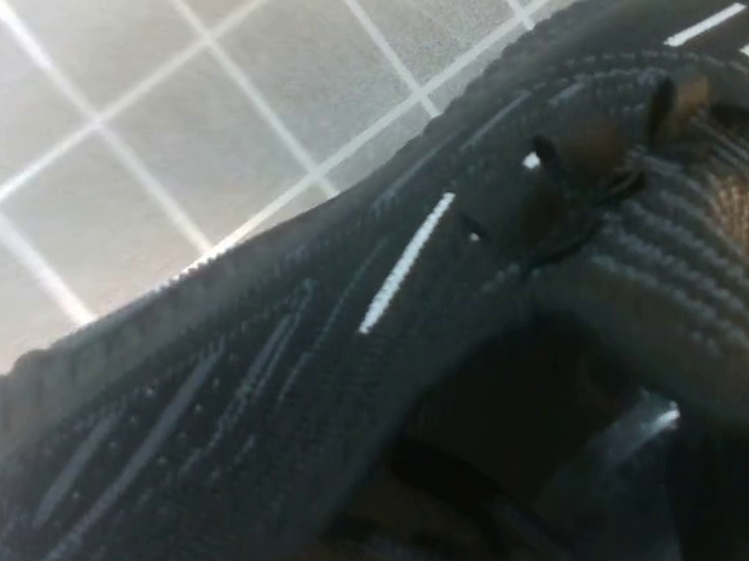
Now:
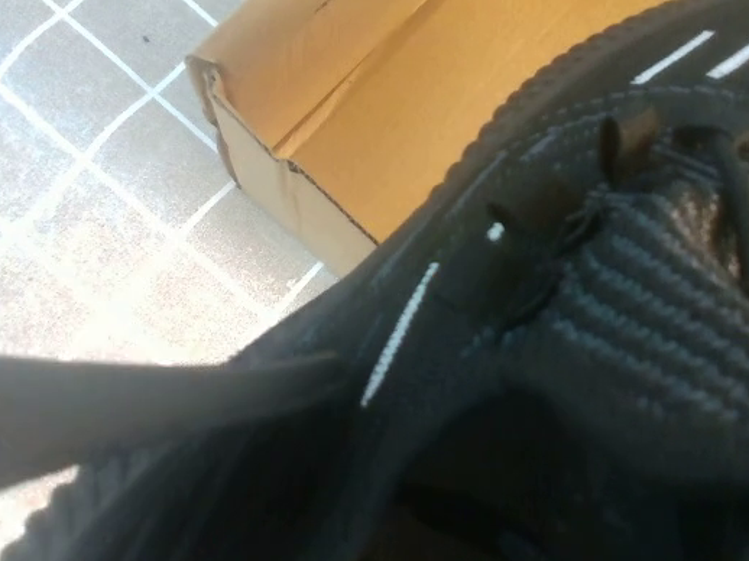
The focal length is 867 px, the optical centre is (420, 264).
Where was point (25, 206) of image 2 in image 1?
out of view
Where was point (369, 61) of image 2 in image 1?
out of view
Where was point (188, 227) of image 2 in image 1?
out of view
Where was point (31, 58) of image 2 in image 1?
out of view
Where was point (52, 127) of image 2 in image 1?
out of view
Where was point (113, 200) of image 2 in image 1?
out of view
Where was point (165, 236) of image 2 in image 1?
out of view
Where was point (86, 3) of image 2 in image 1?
out of view
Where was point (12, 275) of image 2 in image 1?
out of view
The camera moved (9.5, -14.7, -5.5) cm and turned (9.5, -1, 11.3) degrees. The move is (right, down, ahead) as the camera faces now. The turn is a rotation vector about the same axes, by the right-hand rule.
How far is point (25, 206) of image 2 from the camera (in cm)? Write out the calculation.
In image 1: out of view, so can't triangulate
Depth by eye: about 34.4 cm
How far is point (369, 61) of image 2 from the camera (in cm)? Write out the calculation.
In image 1: out of view, so can't triangulate
Depth by eye: about 35.8 cm
